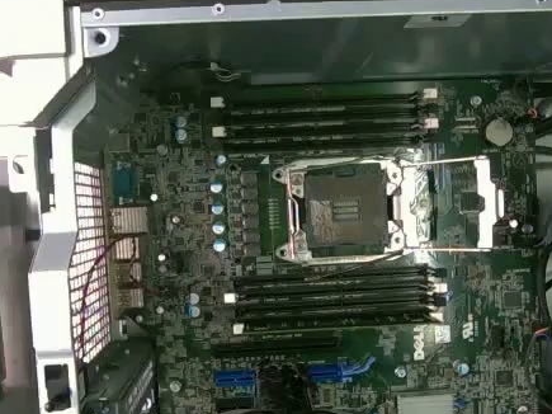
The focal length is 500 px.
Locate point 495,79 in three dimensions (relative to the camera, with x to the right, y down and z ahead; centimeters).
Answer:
(15.8, -9.2, 36.8)

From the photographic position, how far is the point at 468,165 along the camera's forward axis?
36.6cm

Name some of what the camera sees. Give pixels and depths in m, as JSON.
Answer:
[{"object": "motherboard", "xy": [187, 252], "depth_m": 0.353}]

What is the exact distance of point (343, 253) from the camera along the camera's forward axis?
1.178 ft

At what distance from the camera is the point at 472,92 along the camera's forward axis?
367mm

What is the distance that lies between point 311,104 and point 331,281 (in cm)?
12.6

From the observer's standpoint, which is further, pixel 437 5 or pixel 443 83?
pixel 443 83

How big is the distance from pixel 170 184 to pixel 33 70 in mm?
155

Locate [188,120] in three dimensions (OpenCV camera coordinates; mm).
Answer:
(-62, -61, 354)

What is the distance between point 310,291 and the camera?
357mm

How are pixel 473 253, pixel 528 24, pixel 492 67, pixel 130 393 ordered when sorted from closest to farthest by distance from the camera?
pixel 528 24 < pixel 130 393 < pixel 492 67 < pixel 473 253

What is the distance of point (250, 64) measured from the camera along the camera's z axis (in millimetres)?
305

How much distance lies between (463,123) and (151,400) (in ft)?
0.961

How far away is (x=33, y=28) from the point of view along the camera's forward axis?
8.02 inches

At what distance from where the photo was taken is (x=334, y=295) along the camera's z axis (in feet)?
1.174

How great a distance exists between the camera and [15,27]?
0.669 feet

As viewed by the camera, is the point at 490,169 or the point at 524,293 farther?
the point at 524,293

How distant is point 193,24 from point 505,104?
25.4 centimetres
